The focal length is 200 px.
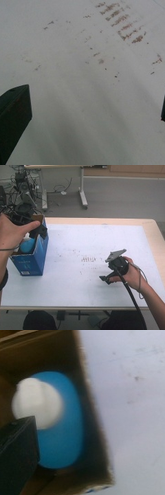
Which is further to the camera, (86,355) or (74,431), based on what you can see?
(86,355)

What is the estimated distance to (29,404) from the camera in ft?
0.470

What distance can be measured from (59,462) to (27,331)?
0.118 meters

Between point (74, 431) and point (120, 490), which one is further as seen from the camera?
point (120, 490)

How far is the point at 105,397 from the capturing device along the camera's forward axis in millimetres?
332

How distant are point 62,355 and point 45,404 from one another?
0.396 ft

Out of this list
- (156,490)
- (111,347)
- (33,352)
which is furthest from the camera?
(111,347)

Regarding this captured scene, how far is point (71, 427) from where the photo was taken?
0.546ft

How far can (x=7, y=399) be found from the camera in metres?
0.232

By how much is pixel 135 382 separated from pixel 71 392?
182 mm

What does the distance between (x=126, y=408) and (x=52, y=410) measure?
0.664 feet

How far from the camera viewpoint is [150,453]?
31.7 centimetres

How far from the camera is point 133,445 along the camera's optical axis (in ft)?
1.053

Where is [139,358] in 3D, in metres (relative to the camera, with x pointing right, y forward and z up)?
(0.097, 0.330, 0.092)

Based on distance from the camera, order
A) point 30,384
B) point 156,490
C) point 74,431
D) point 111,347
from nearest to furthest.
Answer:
point 30,384, point 74,431, point 156,490, point 111,347

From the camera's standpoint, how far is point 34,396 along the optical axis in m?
0.143

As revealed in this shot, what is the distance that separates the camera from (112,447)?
12.78 inches

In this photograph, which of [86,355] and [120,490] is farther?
[86,355]

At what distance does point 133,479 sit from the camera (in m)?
0.317

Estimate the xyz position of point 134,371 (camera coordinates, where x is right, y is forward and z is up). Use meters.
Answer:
(0.087, 0.329, 0.068)

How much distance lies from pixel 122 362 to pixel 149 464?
17.5cm

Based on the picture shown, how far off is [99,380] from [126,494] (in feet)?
0.631

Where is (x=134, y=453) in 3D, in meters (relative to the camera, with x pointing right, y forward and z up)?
(0.085, 0.320, -0.066)
